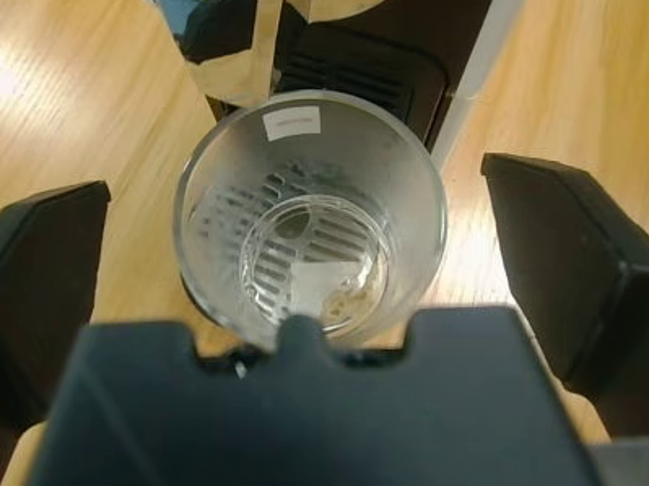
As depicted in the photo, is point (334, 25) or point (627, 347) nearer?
point (627, 347)

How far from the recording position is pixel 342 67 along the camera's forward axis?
0.437 feet

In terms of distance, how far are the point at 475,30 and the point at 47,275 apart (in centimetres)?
10.2

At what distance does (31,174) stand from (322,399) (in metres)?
0.26

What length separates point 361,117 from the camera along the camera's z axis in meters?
0.13

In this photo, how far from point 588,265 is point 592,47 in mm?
234

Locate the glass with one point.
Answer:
(313, 221)

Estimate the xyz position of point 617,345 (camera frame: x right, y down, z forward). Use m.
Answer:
(0.048, 0.017, 0.084)

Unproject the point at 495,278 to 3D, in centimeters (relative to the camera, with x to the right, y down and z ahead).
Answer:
(7.9, 1.6, 22.9)

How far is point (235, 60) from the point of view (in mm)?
91

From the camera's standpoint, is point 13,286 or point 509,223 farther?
point 509,223

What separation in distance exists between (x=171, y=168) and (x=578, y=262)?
8.23 inches

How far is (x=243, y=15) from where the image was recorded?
0.08 metres

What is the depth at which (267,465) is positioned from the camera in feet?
0.15

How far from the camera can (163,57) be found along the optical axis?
0.27 meters

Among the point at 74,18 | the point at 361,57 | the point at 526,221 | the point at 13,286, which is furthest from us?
the point at 74,18

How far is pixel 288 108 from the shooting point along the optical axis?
0.14m

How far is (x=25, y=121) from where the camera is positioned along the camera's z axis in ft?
0.85
